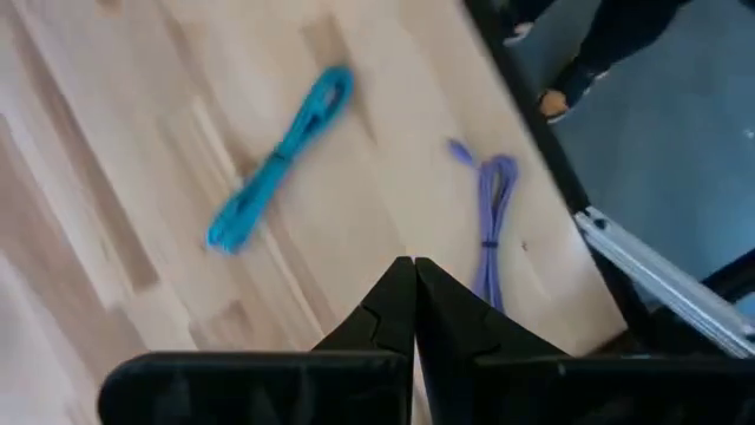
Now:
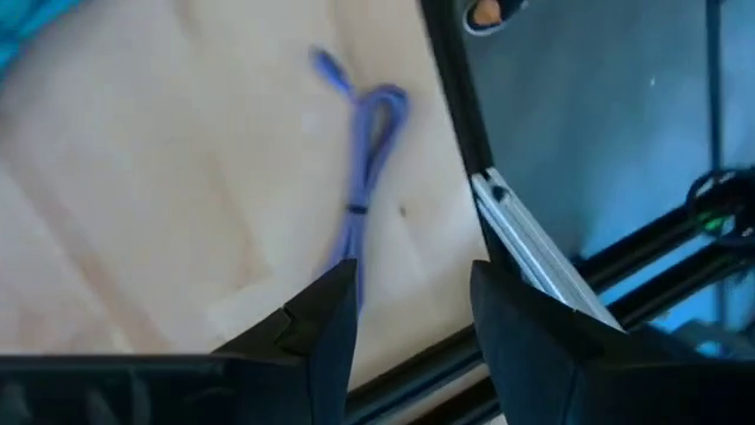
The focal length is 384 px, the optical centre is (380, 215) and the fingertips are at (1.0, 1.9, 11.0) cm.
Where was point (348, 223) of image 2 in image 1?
[485, 255]
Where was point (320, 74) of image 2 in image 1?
[451, 156]
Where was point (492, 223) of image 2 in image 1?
[601, 250]
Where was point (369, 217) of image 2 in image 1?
[500, 251]
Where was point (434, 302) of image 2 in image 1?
[565, 321]
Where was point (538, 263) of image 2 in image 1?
[657, 277]
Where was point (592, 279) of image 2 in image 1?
[721, 289]
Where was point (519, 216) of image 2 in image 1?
[625, 239]
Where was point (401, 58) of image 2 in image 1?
[506, 136]
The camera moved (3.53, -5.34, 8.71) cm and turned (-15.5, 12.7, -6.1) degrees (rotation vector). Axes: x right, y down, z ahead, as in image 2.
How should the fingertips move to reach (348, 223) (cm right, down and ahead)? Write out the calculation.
Same point in image 1: (485, 255)
Lens distortion: small
With the camera's turn undone = (485, 255) rotated by (15.5, -12.7, 6.1) degrees = (398, 157)
Disparity in y = 157 - 223 = -66 px
Pixels from centre = 157 - 215 = -58 px
Depth = (focal length * move down - pixels from centre * move ahead) / disparity = (384 * (-5.34) - (-58) * 8.71) / (-66) = (-2050.56 - (-505.18)) / (-66) = -1545.38 / (-66) = 23.4 cm
Right of the camera = (x - centre x) * depth / focal length = (348 - 380) * 23.4 / 384 = -1.9 cm
Down from the camera = (y - centre y) * depth / focal length = (223 - 215) * 23.4 / 384 = 0.5 cm
From the fingertips = (right, down, depth) - fingertips = (-1.9, 0.5, 23.4) - (1.0, 1.9, 11.0) = (-2.9, -1.4, 12.4) cm
Between the fingers? no
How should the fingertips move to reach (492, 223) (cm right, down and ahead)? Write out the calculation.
Same point in image 1: (601, 250)
Lens distortion: small
With the camera's turn undone = (601, 250) rotated by (15.5, -12.7, 6.1) degrees = (500, 164)
Disparity in y = 164 - 223 = -59 px
Pixels from centre = 164 - 215 = -51 px
Depth = (focal length * move down - pixels from centre * move ahead) / disparity = (384 * (-5.34) - (-51) * 8.71) / (-59) = (-2050.56 - (-444.21)) / (-59) = -1606.35 / (-59) = 27.2 cm
Right of the camera = (x - centre x) * depth / focal length = (492 - 380) * 27.2 / 384 = 7.9 cm
Down from the camera = (y - centre y) * depth / focal length = (223 - 215) * 27.2 / 384 = 0.6 cm
From the fingertips = (right, down, depth) - fingertips = (7.9, 0.6, 27.2) - (1.0, 1.9, 11.0) = (6.9, -1.3, 16.2) cm
Between the fingers? no
